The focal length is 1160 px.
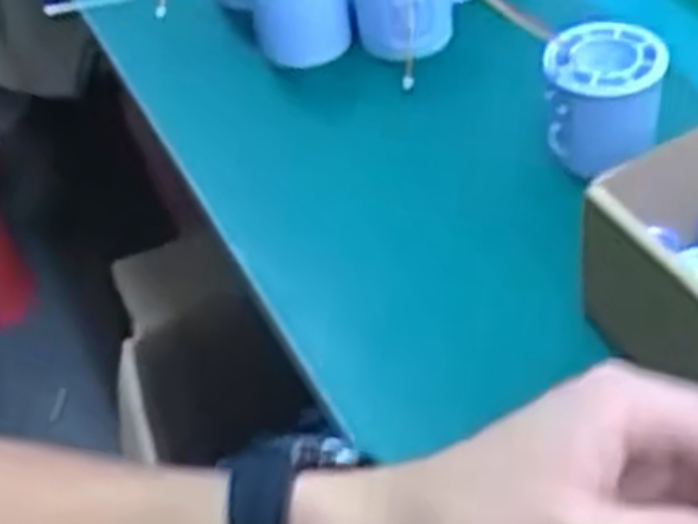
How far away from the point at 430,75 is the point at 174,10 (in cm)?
16.0

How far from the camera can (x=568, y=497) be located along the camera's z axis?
12.51 inches

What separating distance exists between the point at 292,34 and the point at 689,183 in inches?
9.15

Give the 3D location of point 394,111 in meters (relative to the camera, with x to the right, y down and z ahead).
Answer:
(0.025, -0.079, 0.616)

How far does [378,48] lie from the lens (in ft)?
2.088

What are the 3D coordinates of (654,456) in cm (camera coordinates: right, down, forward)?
(9.5, 6.0, 35.2)

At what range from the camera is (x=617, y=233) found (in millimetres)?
427

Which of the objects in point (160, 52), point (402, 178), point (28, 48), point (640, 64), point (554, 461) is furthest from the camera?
point (28, 48)

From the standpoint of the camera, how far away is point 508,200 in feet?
1.867

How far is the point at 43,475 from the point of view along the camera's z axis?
1.345 feet

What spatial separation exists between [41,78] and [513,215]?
82.6 centimetres

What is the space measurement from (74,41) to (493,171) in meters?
0.756

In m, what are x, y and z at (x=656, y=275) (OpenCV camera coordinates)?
(0.110, 0.005, 0.410)

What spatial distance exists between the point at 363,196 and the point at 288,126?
5.9 cm

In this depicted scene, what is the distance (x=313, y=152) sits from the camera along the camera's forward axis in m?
0.610

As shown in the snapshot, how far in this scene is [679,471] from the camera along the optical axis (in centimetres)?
35.1

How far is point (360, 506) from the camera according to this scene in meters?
0.344

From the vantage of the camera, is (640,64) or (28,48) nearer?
(640,64)

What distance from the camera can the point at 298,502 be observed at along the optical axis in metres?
0.356

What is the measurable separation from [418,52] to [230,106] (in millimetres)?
105

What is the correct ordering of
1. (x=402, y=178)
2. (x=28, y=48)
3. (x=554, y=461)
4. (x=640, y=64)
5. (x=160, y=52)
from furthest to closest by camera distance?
(x=28, y=48), (x=160, y=52), (x=402, y=178), (x=640, y=64), (x=554, y=461)

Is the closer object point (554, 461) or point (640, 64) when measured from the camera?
point (554, 461)
